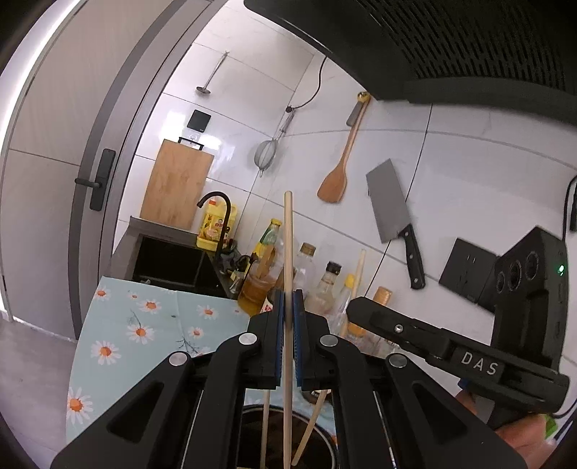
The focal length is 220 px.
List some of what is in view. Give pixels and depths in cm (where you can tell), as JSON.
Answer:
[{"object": "cleaver", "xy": [392, 209], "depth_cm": 43.2}, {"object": "dark round holder", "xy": [252, 425], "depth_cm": 15.2}, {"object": "pale wooden chopstick", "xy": [287, 235]}]

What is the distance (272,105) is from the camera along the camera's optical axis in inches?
38.12

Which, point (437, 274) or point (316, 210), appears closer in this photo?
point (437, 274)

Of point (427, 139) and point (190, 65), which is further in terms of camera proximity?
point (190, 65)

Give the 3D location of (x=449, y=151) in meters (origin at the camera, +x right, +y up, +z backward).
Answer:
(0.330, 0.185, -0.346)

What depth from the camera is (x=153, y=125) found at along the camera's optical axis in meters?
0.741

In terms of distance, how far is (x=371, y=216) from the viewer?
1.603 feet

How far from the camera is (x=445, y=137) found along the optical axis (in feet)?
1.163

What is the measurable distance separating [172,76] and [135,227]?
70.7cm

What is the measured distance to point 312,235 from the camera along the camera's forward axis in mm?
643

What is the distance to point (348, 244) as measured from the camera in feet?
1.728

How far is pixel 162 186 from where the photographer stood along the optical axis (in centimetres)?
84.3

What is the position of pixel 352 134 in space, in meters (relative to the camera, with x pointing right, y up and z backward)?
(0.182, 0.308, -0.575)

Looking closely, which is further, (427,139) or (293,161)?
(293,161)

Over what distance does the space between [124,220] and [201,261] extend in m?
0.428

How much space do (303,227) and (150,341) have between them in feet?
1.708

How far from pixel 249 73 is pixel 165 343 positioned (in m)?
1.131

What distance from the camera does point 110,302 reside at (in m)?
0.369
